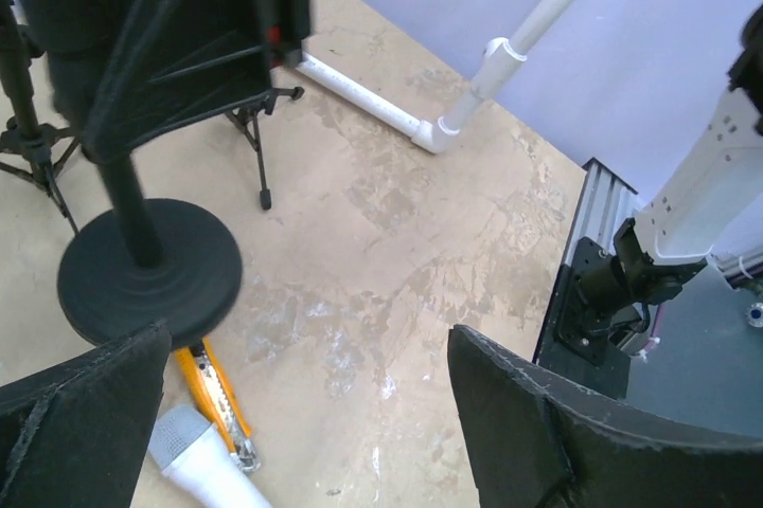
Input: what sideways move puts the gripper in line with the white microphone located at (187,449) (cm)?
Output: left 9.5
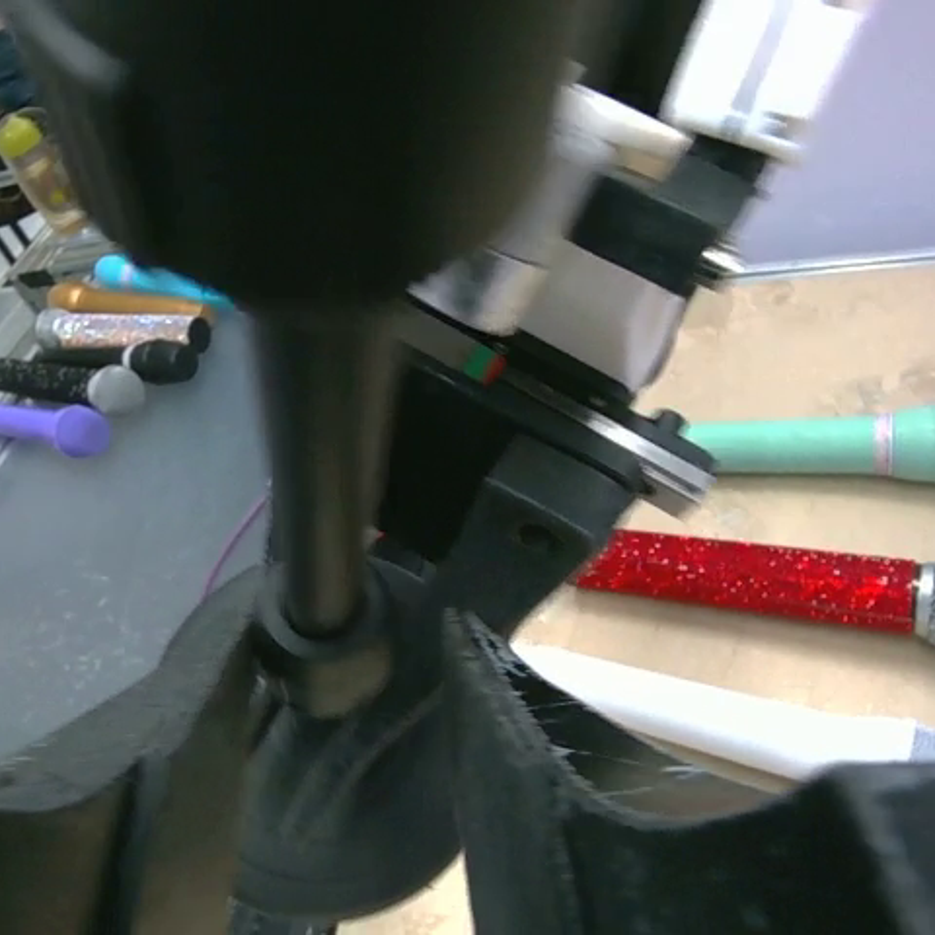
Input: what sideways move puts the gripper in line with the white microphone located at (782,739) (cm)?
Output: right 20.3
